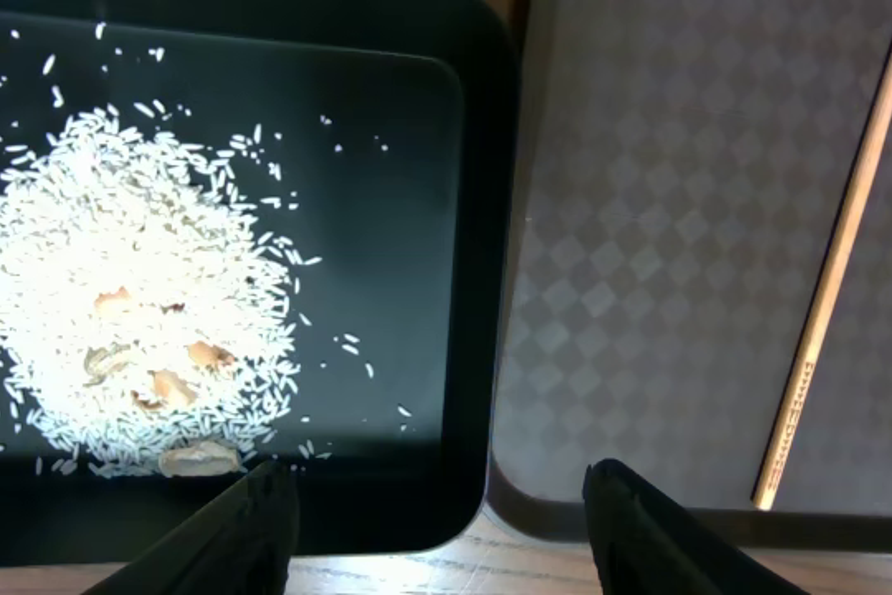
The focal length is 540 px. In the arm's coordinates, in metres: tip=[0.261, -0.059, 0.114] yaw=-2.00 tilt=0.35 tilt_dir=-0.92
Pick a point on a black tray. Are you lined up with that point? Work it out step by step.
Black tray: pixel (393, 65)
Where the gripper would land: (383, 337)
Gap right in the image ≈ 0.004 m
Gap up in the image ≈ 0.102 m
Image right, in the arm's axes = (cos(yaw), sin(yaw)) = (cos(-2.00), sin(-2.00)) = (-0.416, -0.909)
Image up, in the arm's axes = (-sin(yaw), cos(yaw)) = (0.909, -0.416)
Move = gap right × image right + gap up × image up = 0.004 × (-0.416, -0.909) + 0.102 × (0.909, -0.416) = (0.091, -0.046) m
Goal = tip + move = (0.261, -0.059) + (0.091, -0.046) = (0.352, -0.105) m
Distance to move = √(0.091² + (-0.046)²) = 0.102 m
Lined up (within 0.02 m)? 0.102 ≥ 0.02, so no
